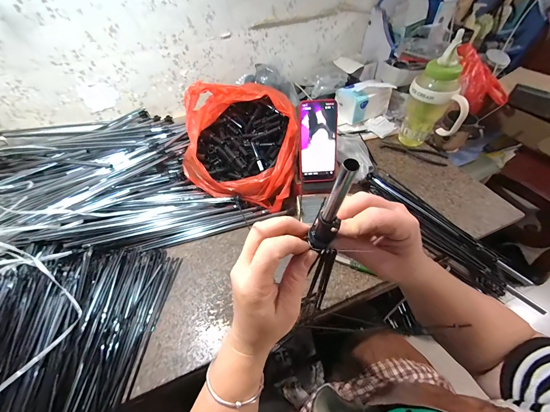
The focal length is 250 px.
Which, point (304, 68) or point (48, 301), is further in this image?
point (304, 68)

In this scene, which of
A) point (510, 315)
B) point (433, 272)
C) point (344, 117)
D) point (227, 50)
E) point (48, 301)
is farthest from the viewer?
point (344, 117)

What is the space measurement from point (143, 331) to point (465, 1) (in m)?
1.313

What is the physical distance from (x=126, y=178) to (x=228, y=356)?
50.0cm

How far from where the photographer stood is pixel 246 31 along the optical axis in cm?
67.7

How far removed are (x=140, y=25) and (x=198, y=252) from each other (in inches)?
21.23

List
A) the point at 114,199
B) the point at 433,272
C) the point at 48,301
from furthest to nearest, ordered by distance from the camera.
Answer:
the point at 114,199, the point at 48,301, the point at 433,272

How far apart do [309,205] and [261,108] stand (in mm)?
259

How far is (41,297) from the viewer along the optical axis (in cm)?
39.7

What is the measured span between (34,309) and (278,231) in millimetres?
441

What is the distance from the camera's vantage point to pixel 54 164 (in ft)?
1.906

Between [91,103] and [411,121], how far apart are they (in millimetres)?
867

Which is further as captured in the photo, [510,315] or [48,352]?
[48,352]

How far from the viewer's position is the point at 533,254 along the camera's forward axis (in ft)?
4.150

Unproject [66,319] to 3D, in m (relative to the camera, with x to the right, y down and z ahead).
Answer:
(-0.326, 0.178, 0.388)

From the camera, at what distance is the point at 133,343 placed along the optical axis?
396 mm

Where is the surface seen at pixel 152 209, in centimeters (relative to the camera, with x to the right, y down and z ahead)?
(-26.9, 0.8, 54.7)

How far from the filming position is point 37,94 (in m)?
0.588

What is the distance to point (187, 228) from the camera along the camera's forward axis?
1.777 ft

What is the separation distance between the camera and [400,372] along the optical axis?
48.0 centimetres

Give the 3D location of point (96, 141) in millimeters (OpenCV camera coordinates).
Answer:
(-448, -161, 623)

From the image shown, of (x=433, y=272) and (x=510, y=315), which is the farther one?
(x=510, y=315)

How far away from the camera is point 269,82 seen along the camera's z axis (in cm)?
69.2
